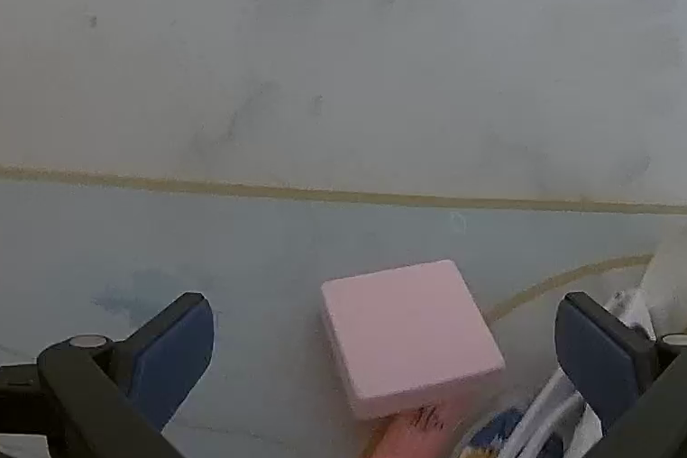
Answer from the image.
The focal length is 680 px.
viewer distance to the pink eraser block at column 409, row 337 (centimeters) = 18.2
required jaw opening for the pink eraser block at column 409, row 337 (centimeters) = 4.3
